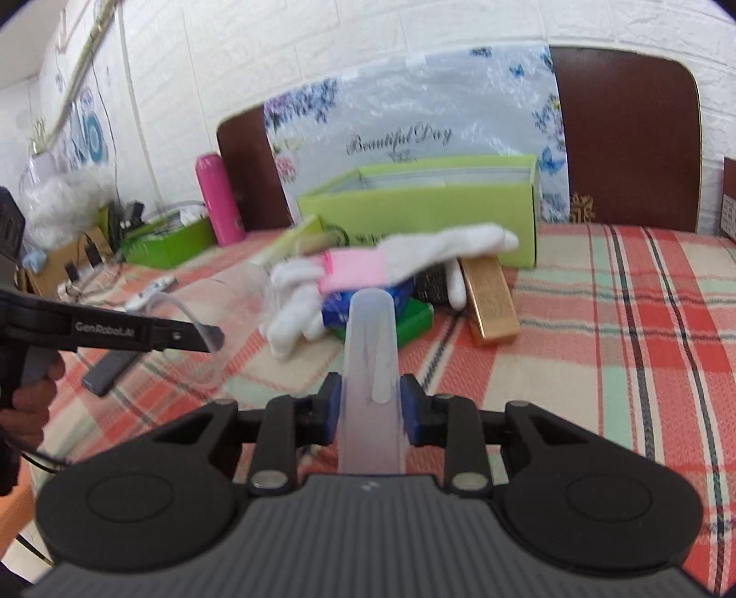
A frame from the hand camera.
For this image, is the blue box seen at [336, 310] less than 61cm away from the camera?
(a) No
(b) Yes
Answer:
(b) Yes
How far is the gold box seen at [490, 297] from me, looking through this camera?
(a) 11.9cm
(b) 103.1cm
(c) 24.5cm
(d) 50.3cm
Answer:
(c) 24.5cm
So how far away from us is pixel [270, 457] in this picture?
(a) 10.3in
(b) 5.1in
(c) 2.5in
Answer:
(c) 2.5in
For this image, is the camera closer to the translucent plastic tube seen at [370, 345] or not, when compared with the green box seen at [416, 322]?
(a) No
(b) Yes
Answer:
(b) Yes
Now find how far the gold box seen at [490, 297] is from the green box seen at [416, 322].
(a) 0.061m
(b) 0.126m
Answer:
(a) 0.061m
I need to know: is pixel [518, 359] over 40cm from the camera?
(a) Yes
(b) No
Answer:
(b) No
